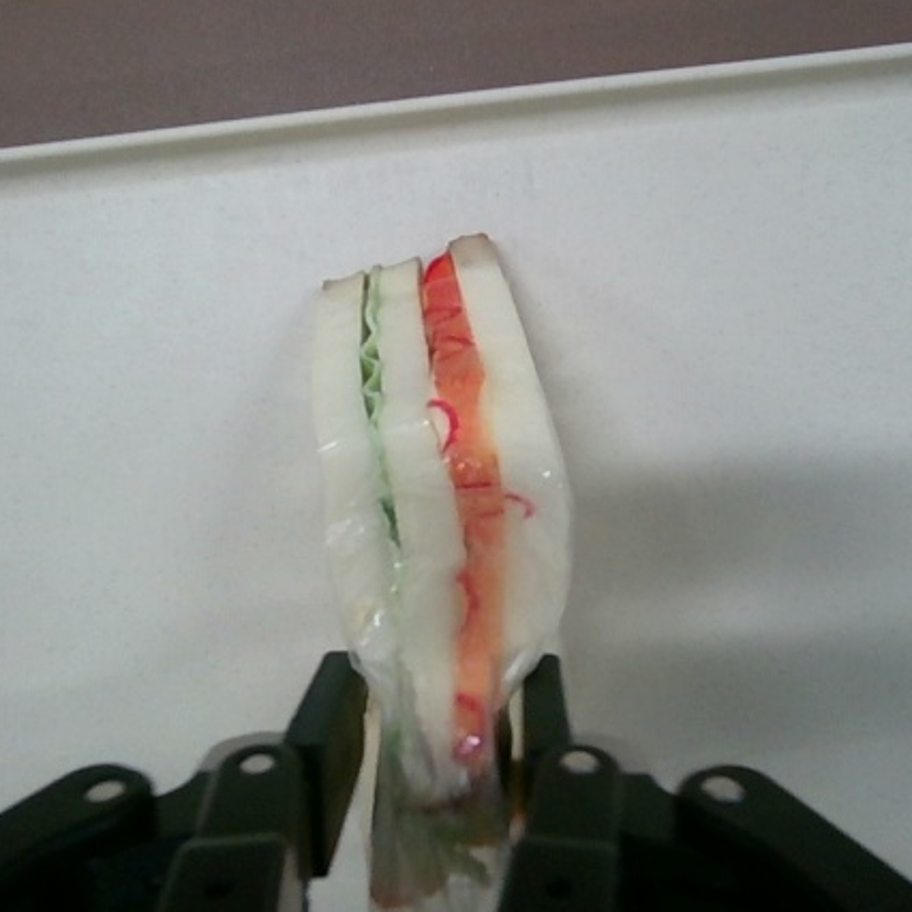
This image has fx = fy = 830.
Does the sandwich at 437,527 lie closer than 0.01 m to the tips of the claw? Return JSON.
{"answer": false}
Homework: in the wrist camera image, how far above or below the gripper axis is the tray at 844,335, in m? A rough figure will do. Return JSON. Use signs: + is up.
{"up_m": 0.07}
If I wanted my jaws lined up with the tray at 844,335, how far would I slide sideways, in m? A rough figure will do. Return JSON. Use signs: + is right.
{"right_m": 0.10}
